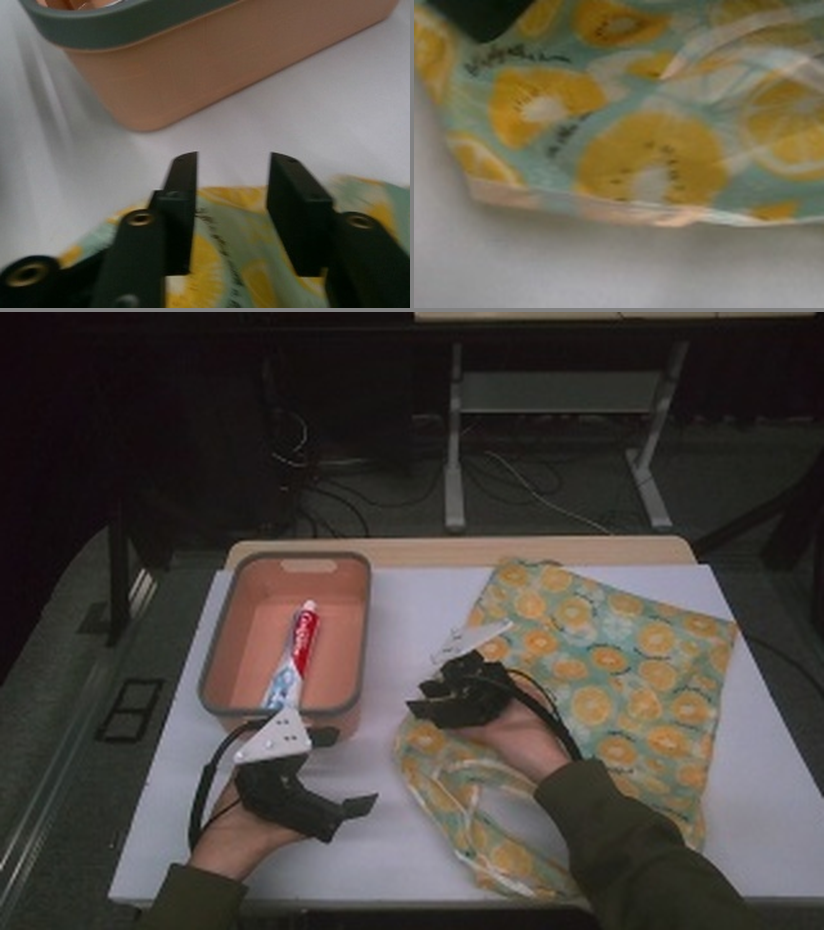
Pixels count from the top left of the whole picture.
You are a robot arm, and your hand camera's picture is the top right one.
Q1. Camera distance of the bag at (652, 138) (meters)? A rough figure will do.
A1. I'd estimate 0.22 meters.

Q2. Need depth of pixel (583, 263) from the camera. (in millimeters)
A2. Somewhere near 187 millimeters.

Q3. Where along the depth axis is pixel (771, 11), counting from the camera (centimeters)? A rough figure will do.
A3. 29 centimeters.

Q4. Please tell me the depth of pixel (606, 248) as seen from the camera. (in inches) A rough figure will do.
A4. Its depth is about 8 inches.

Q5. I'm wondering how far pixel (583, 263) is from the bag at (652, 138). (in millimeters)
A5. Roughly 59 millimeters in a straight line.

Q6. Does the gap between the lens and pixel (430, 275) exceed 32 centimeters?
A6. No.

